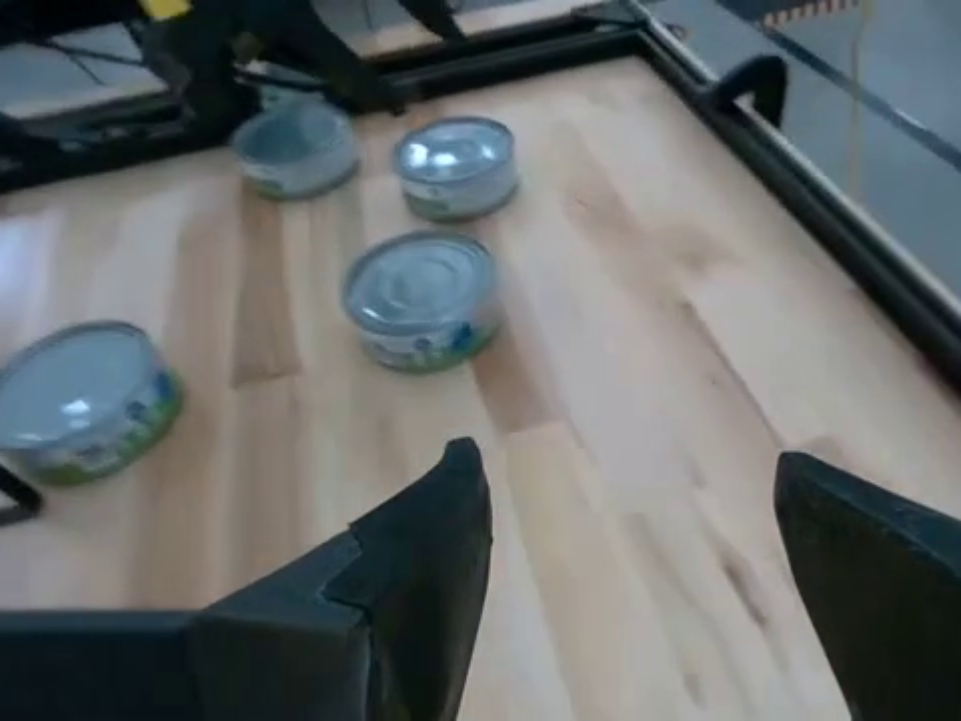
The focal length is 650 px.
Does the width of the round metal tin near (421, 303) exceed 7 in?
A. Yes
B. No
B.
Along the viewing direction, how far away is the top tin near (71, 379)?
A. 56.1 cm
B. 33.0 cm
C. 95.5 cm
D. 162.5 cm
B.
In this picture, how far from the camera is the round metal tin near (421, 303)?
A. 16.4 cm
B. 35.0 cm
B.
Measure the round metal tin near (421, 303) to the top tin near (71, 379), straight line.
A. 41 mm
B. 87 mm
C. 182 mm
C.
